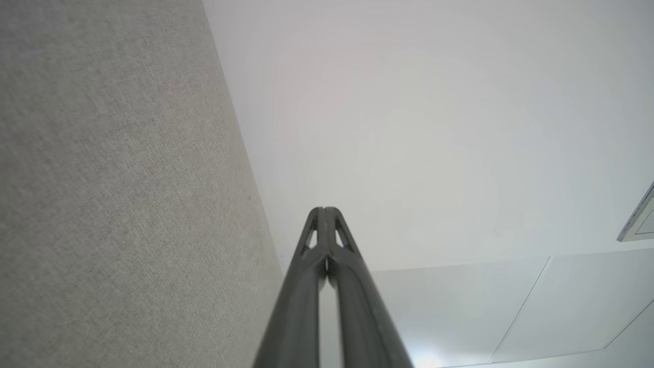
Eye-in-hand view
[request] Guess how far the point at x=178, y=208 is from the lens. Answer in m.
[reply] 0.225 meters or so.
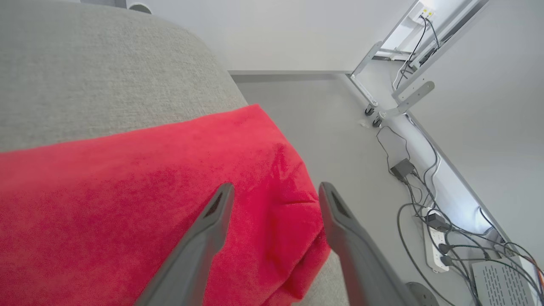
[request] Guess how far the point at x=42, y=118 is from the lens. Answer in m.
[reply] 0.153 meters or so.
